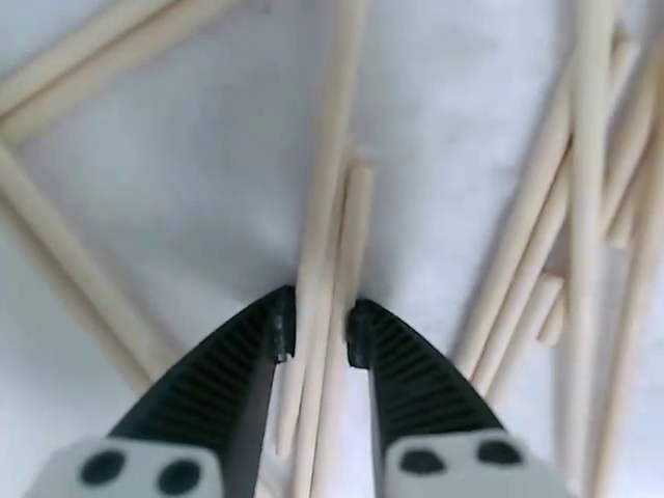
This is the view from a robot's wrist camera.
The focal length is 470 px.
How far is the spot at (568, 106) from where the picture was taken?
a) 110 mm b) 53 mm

a) 110 mm

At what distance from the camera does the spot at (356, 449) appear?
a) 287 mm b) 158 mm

b) 158 mm

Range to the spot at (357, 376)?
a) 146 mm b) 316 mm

a) 146 mm

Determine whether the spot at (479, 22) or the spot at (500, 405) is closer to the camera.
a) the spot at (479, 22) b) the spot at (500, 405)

a) the spot at (479, 22)

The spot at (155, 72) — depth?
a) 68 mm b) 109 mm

b) 109 mm

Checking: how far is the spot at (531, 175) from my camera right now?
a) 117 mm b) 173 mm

a) 117 mm

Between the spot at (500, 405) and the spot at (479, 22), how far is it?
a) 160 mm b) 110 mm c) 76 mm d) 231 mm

b) 110 mm

